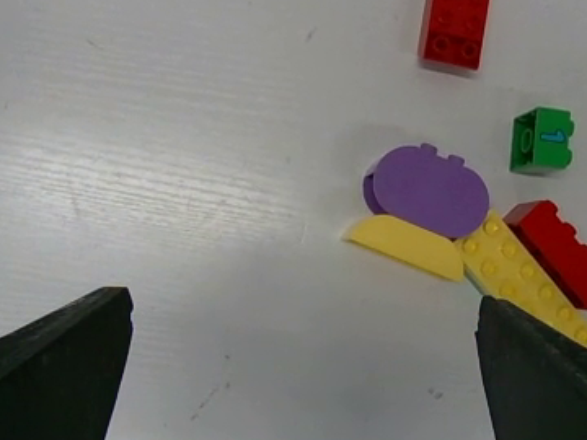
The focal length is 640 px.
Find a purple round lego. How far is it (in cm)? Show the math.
Location: (441, 196)
Endpoints: (376, 168), (486, 208)
Size in the image = √((486 − 376)² + (208 − 168)²) = 117 px
Physical size ≈ 6.2 cm
Depth = focal length × physical size / size in the image = 640 × 6.2 / 117 = 33.9 cm
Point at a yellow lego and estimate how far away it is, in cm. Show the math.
Location: (382, 233)
Endpoints: (357, 223), (461, 264)
Size in the image = √((461 − 357)² + (264 − 223)²) = 112 px
Physical size ≈ 5.9 cm
Depth = focal length × physical size / size in the image = 640 × 5.9 / 112 = 33.7 cm
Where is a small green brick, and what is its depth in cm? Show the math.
Location: (542, 136)
Endpoints: (542, 108), (542, 173)
Size in the image = 173 − 108 = 65 px
Physical size ≈ 3.5 cm
Depth = focal length × physical size / size in the image = 640 × 3.5 / 65 = 34.5 cm
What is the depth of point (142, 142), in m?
0.344
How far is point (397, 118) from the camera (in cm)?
36.2
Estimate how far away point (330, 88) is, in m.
0.357
